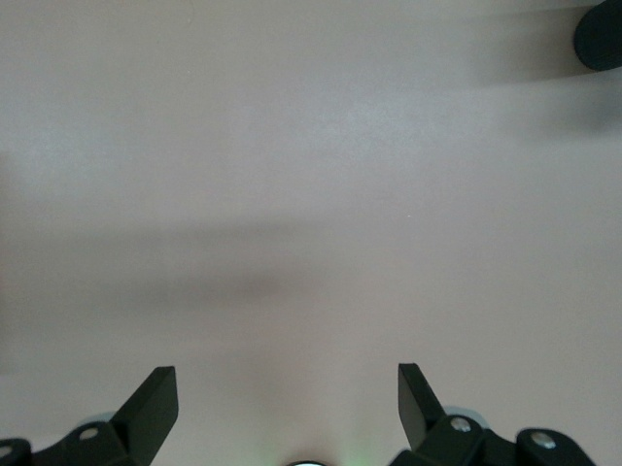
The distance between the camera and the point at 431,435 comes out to eleven centimetres.
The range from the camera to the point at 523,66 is fifty-seven centimetres.
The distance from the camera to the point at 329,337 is sixty-five centimetres.
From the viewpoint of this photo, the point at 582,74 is fifty-seven centimetres away.
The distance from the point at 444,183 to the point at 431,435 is fifty-four centimetres.
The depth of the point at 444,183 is sixty centimetres.
